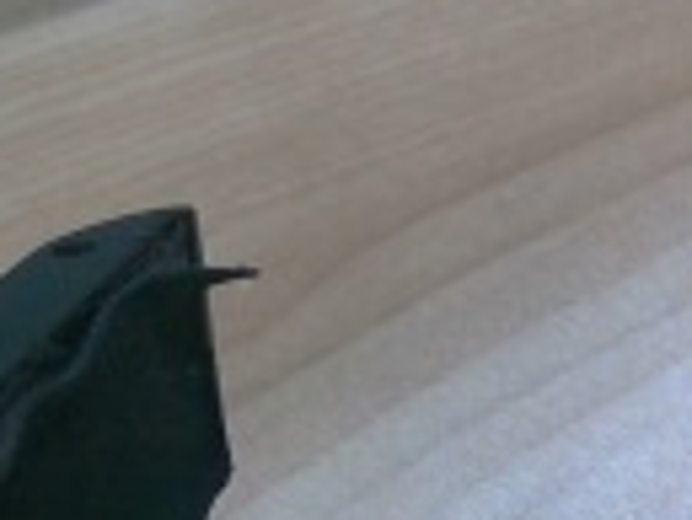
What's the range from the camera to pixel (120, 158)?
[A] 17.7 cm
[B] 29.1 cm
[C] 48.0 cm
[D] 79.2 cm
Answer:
A
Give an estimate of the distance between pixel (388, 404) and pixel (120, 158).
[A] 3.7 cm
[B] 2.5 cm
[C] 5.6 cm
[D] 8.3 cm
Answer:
C
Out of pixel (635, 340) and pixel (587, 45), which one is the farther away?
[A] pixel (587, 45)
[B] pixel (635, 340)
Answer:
A
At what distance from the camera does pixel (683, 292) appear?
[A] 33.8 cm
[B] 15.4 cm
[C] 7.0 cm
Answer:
B
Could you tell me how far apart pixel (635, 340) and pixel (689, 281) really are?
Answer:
1.2 cm
